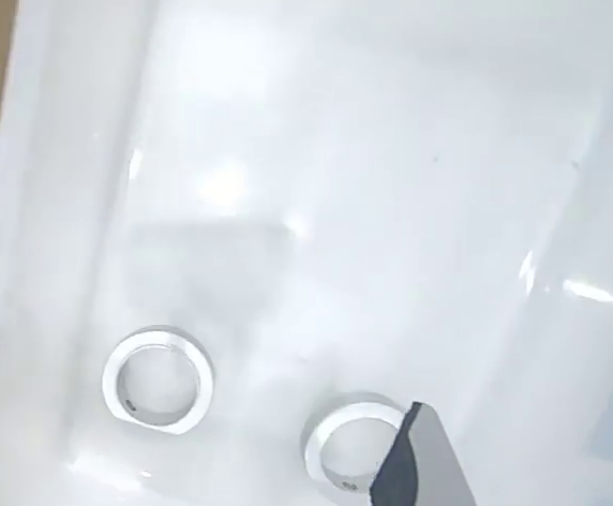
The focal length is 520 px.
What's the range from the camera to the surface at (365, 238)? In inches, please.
Somewhere near 9.2 inches.
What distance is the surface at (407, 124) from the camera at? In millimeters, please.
I'd say 234 millimeters.
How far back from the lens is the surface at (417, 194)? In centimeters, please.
Maybe 23.6 centimeters.
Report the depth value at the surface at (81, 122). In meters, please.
Approximately 0.215 meters.
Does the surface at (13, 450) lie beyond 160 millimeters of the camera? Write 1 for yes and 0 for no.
1
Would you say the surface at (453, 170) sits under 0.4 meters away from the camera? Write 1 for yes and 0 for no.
1
